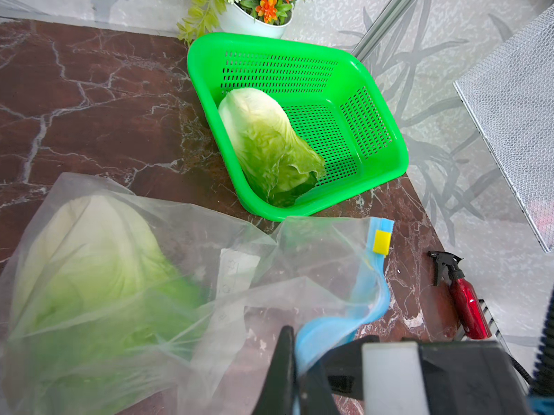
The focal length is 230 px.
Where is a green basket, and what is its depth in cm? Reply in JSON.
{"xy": [322, 85], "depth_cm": 51.0}
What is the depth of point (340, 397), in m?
0.342
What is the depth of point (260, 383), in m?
0.252
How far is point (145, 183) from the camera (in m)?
0.307
